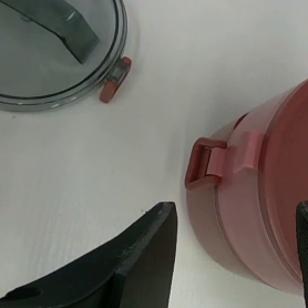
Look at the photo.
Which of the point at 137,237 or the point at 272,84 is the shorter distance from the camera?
Comparing the point at 137,237 with the point at 272,84, the nearer to the camera is the point at 137,237.
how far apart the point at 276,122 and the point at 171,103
The vector from the point at 276,122 to the point at 171,103 has a length of 175 mm.
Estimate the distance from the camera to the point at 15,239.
In this image, the depth of the point at 15,239 is roughly 346 mm.
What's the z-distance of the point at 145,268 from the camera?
The image puts the point at 145,268 at a depth of 105 mm.
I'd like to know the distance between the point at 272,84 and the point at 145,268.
The direct distance between the point at 272,84 and the point at 145,268 works out to 343 mm.
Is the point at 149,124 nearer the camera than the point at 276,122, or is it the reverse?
Of the point at 149,124 and the point at 276,122, the one in front from the camera's view is the point at 276,122.
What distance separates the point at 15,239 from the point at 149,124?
The real-world distance between the point at 15,239 and the point at 149,124 is approximately 138 mm.
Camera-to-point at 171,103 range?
From the viewpoint of this photo, the point at 171,103 is 388 mm away.
